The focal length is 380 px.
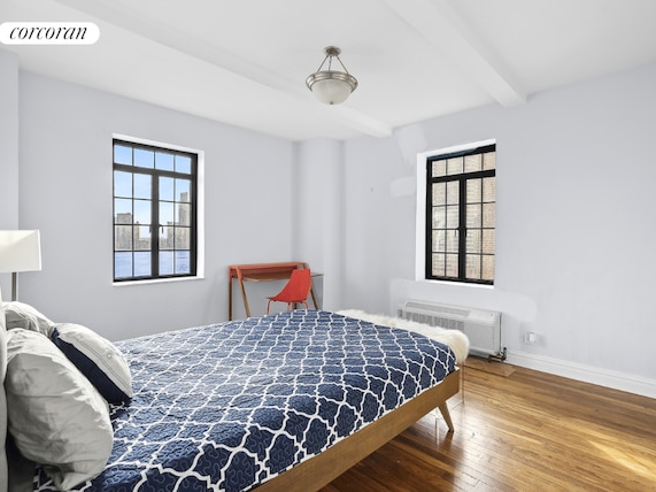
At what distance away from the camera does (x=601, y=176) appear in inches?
126

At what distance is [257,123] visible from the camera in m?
4.69

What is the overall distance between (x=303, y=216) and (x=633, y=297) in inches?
152

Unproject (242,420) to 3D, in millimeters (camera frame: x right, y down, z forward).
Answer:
(-320, 658, 1440)

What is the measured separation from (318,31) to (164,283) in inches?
119

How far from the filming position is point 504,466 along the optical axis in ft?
6.70

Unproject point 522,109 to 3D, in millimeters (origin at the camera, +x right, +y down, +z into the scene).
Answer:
(1918, -1343, 3651)

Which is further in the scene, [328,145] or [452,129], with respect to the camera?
[328,145]

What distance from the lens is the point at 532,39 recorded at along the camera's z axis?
2661 mm

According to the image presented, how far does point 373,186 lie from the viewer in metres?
5.01

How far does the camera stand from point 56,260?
3.49m

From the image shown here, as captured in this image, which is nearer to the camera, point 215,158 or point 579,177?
point 579,177

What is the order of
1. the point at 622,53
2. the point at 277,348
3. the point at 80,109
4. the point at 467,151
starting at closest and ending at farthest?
the point at 277,348 → the point at 622,53 → the point at 80,109 → the point at 467,151

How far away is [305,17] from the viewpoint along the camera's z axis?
248 centimetres

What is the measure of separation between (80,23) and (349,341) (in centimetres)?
279

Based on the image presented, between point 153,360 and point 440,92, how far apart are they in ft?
10.9

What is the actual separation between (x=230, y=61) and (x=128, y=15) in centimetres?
74

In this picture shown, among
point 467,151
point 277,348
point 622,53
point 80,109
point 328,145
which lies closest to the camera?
point 277,348

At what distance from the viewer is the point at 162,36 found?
8.64 ft

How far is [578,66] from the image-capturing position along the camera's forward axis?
3.03m

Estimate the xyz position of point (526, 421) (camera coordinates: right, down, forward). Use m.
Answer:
(1.37, 1.20, 2.54)

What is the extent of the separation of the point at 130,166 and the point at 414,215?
3.22 meters

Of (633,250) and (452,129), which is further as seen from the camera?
(452,129)
